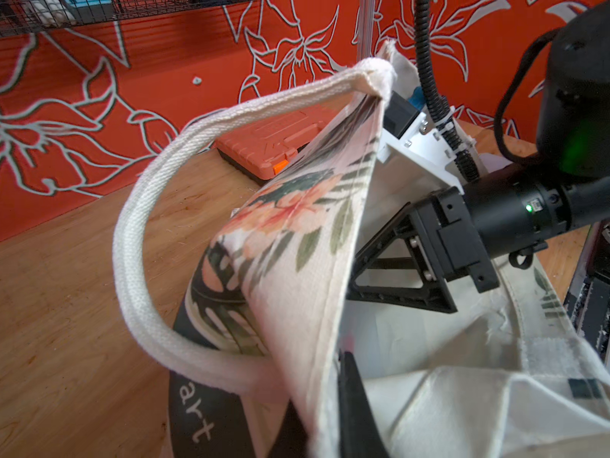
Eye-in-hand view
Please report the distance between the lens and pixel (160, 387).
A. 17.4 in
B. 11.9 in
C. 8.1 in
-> B
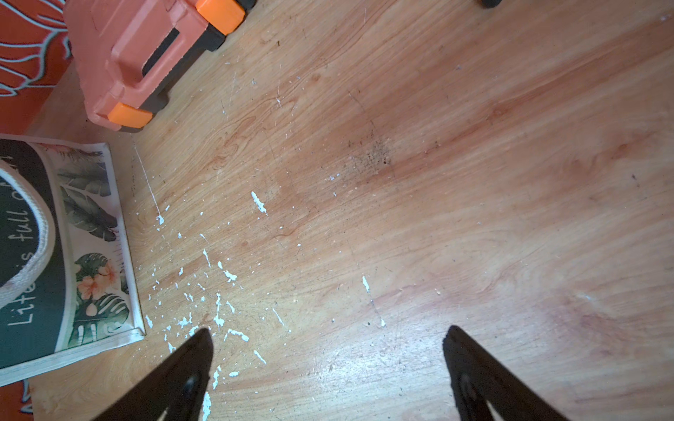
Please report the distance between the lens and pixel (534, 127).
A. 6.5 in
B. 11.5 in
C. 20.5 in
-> A
